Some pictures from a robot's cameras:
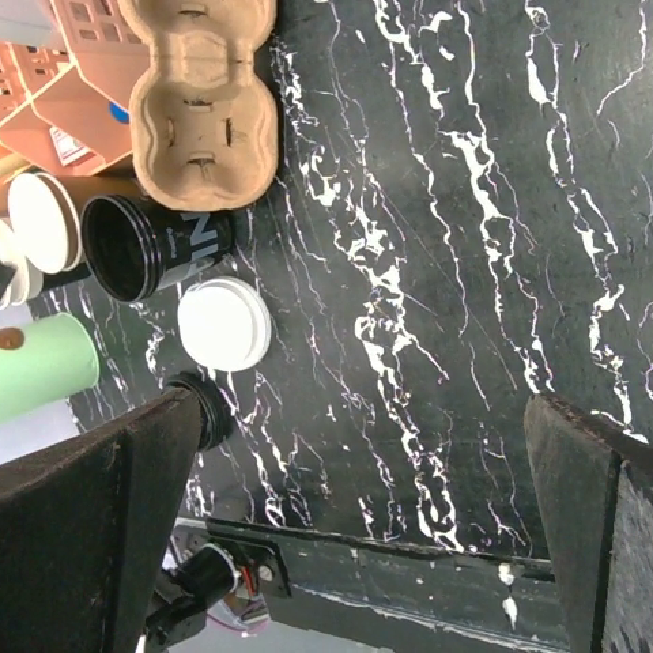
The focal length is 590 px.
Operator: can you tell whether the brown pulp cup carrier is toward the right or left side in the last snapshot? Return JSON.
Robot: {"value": "left"}
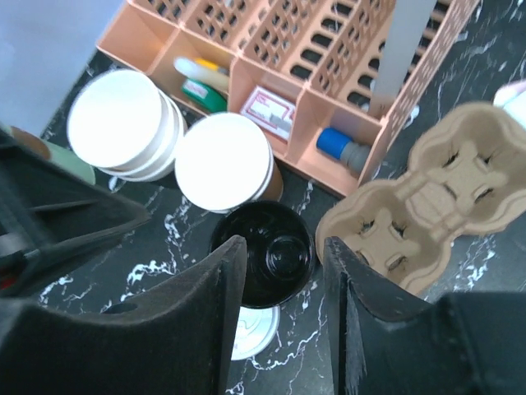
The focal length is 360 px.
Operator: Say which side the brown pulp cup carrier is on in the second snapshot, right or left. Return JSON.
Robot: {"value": "right"}
